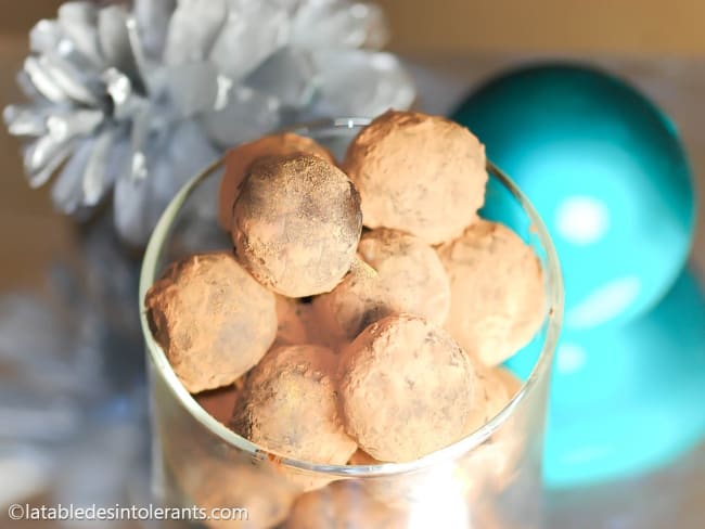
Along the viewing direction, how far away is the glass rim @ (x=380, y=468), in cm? 29.8 cm.
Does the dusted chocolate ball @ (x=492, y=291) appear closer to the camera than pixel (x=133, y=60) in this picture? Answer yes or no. Yes.
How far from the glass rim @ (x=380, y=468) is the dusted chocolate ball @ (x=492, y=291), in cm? 4.8 cm.
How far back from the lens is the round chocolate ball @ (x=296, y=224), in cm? 30.5 cm.
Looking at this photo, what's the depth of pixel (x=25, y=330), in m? 0.442 m.
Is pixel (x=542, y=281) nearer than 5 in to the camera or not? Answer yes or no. No.
